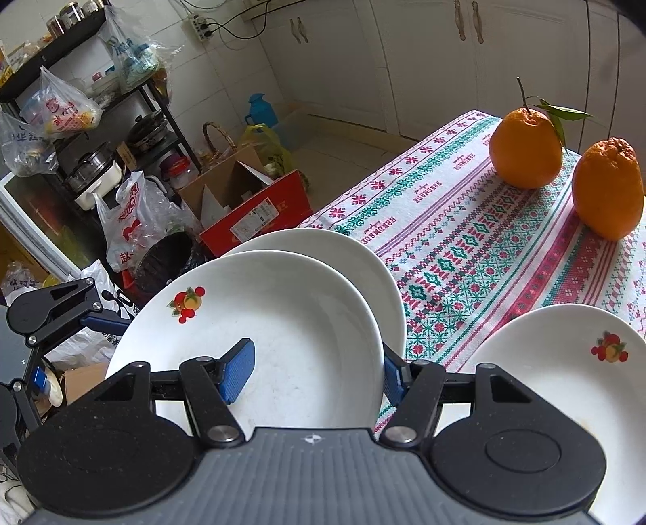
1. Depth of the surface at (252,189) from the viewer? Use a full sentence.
The camera sees the surface at (252,189) at a depth of 1039 millimetres.
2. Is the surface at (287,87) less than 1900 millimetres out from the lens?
yes
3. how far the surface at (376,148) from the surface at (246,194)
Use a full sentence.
The surface at (376,148) and the surface at (246,194) are 694 millimetres apart.
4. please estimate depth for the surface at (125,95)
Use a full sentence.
The camera sees the surface at (125,95) at a depth of 857 millimetres.
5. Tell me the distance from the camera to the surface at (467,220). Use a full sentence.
The surface at (467,220) sits 238 millimetres from the camera.
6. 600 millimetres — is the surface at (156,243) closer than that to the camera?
no
